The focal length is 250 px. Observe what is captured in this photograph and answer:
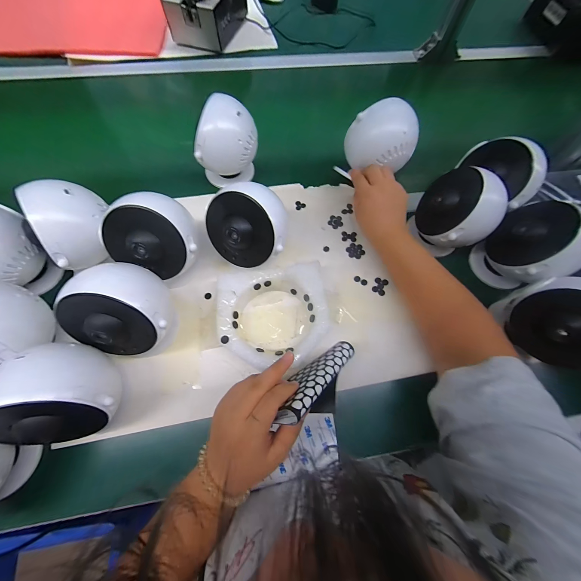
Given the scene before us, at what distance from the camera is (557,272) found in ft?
1.031

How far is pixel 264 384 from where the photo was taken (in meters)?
0.231

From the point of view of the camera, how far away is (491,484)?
187 millimetres

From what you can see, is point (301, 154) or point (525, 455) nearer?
point (525, 455)

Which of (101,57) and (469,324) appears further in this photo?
(101,57)

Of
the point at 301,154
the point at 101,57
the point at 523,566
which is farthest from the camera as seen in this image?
the point at 301,154

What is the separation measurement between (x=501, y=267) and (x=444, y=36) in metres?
0.634

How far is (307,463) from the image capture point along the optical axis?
0.293 meters

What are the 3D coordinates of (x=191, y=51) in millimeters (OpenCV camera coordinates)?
(-238, -576, 606)

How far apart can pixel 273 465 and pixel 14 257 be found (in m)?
0.376

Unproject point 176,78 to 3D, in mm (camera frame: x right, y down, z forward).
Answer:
(-438, -813, 966)

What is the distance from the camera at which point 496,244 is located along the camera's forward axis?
0.368 metres

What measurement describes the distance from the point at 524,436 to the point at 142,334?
14.81 inches

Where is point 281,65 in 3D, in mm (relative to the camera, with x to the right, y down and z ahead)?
(-23, -556, 619)

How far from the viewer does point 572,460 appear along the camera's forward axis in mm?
177

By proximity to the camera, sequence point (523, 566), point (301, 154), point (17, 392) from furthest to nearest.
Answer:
1. point (301, 154)
2. point (17, 392)
3. point (523, 566)

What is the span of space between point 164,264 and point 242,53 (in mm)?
622

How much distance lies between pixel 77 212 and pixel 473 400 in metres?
0.471

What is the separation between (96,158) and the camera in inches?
40.95

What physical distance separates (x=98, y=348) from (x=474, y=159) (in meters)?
0.569

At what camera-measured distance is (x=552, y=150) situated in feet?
1.335

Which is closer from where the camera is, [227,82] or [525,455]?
[525,455]

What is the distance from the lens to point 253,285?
0.346m
